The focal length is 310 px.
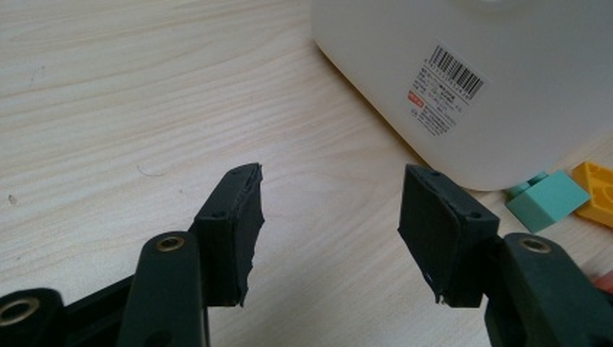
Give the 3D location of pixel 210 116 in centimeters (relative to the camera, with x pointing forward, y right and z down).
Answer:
(17.5, -5.4, -3.2)

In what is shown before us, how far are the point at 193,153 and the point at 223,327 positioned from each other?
84 millimetres

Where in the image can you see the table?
(145,93)

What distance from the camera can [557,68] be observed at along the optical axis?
0.328ft

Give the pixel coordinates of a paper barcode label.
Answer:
(444,90)

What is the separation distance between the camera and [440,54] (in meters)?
0.126

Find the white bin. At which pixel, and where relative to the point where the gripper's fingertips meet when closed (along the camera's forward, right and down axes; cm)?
(521,80), offset (-0.6, 6.5, -4.0)

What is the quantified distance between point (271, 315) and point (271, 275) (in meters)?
0.016

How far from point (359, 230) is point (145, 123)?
0.125m

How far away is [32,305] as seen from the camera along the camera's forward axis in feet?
0.174

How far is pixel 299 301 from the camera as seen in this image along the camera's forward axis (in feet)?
0.417

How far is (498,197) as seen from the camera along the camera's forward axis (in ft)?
0.552

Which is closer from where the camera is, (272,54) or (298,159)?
(298,159)

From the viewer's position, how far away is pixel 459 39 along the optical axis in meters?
0.117

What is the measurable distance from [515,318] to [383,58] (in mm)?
126

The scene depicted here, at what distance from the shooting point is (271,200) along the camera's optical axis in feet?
0.495

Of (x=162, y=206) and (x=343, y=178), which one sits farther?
(x=343, y=178)

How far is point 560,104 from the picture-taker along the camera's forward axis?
0.108m

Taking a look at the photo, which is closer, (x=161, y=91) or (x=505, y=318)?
(x=505, y=318)

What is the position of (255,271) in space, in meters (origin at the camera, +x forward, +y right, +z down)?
(0.132, -0.021, 0.041)
